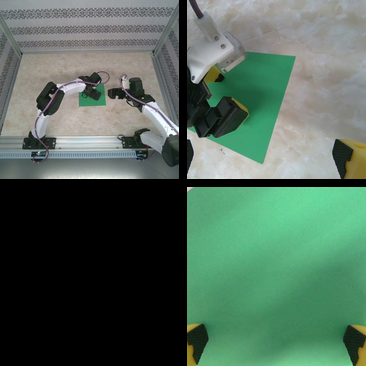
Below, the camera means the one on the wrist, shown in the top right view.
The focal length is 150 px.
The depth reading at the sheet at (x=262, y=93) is 10.4 in.
